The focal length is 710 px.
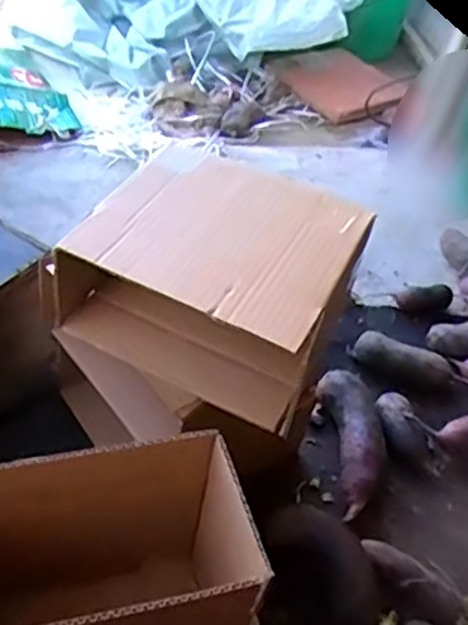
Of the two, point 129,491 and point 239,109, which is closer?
point 129,491

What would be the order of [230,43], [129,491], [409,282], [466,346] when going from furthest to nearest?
[230,43] > [409,282] > [466,346] > [129,491]

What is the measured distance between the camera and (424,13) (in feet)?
6.570

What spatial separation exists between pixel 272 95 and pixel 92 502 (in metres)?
1.385

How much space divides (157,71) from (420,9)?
2.656ft

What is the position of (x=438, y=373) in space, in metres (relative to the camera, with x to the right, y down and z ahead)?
(0.310, 0.092, 1.102)

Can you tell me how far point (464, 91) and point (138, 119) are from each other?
730 millimetres

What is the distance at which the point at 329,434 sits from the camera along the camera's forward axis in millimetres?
1043

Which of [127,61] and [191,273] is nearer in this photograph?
[191,273]

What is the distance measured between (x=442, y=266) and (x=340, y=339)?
10.48 inches

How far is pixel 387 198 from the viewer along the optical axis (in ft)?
4.973

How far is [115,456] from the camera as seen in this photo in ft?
1.915

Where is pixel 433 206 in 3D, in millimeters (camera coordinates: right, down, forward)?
(408, -218, 1466)

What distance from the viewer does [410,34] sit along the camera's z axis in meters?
2.038

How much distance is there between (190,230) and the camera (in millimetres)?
739

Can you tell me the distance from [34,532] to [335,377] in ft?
1.790

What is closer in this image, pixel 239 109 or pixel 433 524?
pixel 433 524

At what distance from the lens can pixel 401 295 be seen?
1.245m

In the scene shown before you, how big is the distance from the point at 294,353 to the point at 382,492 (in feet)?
1.372

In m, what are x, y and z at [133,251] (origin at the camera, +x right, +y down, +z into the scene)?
(-0.101, -0.062, 0.707)

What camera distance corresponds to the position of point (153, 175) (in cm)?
80.4

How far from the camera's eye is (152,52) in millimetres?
1751

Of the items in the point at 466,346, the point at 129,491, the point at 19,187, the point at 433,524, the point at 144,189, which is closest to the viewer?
the point at 129,491
